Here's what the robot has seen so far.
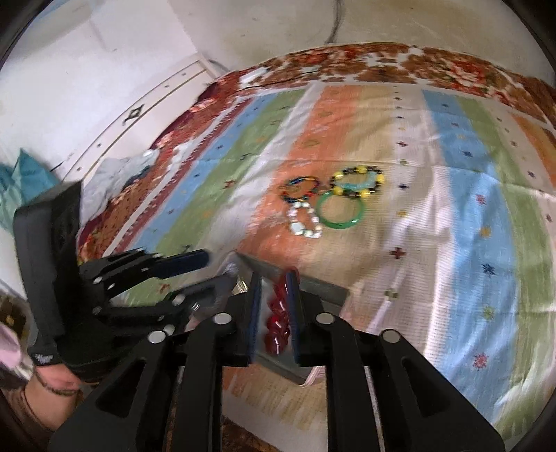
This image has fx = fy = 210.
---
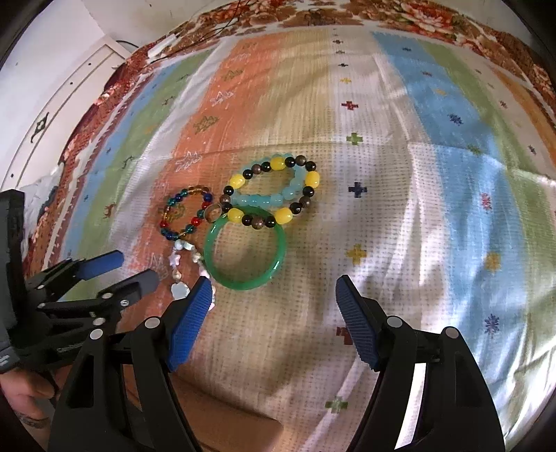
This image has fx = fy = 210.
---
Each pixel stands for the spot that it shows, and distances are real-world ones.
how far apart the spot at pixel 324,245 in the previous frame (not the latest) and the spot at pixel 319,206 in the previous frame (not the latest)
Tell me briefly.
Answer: About 72 millimetres.
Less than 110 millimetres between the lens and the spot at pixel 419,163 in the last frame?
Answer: no
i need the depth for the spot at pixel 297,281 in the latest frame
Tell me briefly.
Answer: Approximately 159 millimetres.
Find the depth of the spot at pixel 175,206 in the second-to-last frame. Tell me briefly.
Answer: I'd estimate 468 millimetres.
